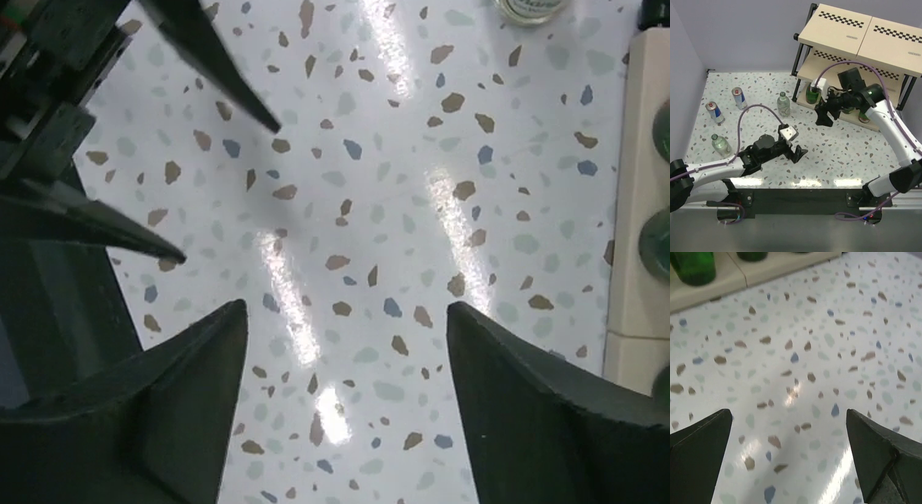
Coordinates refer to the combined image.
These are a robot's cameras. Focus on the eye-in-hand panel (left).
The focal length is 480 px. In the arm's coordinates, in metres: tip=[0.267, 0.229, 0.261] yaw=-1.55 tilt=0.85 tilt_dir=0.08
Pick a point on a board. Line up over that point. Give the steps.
Board: at (644, 320)
Going straight down, the gripper lands at: (368, 265)
Offset right in the picture ~ 0.209 m
Offset up in the picture ~ -0.039 m
Picture right, in the arm's axes = (cos(yaw), sin(yaw)) = (cos(-1.55), sin(-1.55)) = (0.021, -1.000)
Picture up, in the arm's axes = (-sin(yaw), cos(yaw)) = (1.000, 0.021)
Move = offset right * picture right + offset up * picture up = 0.209 * (0.021, -1.000) + (-0.039) * (1.000, 0.021) = (-0.035, -0.210) m
New position = tip + move = (0.267, 0.229) + (-0.035, -0.210) = (0.232, 0.019) m
Length of the move = sqrt((-0.035)**2 + (-0.210)**2) = 0.213 m
Already lined up (within 0.02 m)? 0.213 >= 0.02, so no
